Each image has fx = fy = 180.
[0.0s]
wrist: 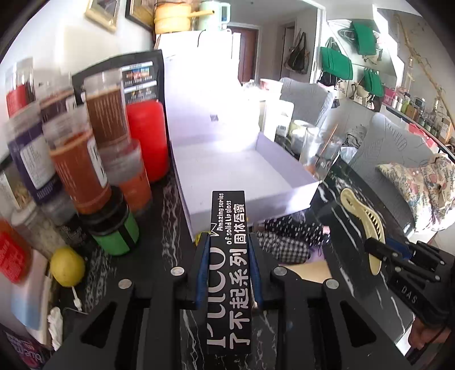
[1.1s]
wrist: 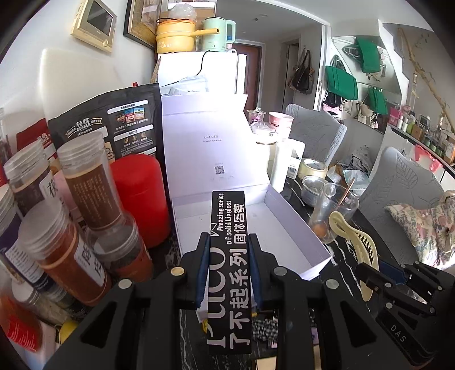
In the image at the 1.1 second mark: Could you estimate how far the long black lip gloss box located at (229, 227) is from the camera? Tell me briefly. It's roughly 117 mm from the lens.
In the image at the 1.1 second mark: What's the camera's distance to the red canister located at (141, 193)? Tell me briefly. Depth: 232 mm.
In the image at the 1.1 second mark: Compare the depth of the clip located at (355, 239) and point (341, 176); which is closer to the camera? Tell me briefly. The clip located at (355, 239), I think.
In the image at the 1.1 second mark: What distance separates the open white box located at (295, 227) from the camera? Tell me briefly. The camera is 320 mm from the open white box located at (295, 227).
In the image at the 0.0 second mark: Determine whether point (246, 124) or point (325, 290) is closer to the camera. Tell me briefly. It's point (325, 290).
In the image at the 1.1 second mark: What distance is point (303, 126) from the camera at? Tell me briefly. Around 786 mm.
